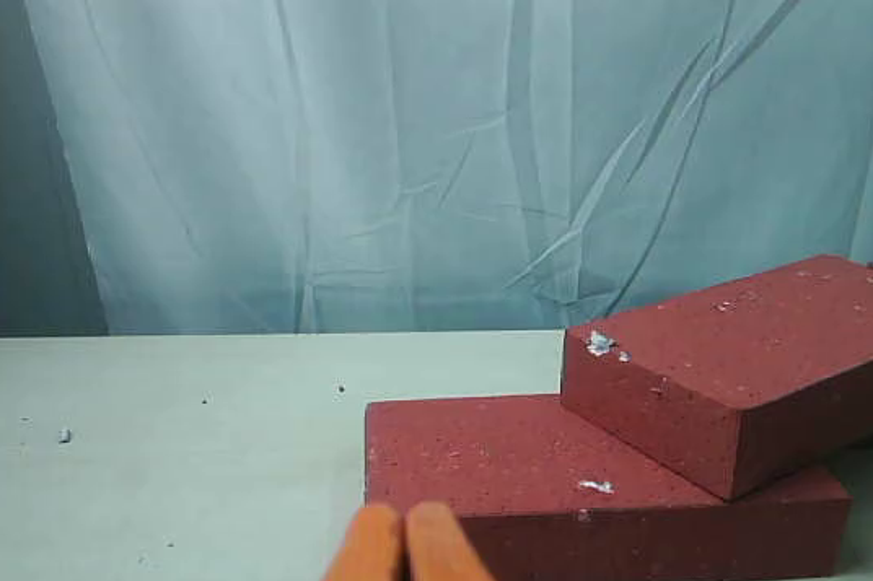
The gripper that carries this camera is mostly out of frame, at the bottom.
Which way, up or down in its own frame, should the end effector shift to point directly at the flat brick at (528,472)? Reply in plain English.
In the gripper frame, pointing straight at the flat brick at (528,472) requires the gripper to move down.
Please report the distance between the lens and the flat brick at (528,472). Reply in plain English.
Looks like 41.7 cm.
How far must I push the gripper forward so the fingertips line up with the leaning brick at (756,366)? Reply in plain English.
Roughly 28.0 cm.
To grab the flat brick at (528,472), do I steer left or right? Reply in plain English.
Right, I think.
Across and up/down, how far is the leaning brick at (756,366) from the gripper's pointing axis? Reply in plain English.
It's 18.1 cm to the right and 7.8 cm down.
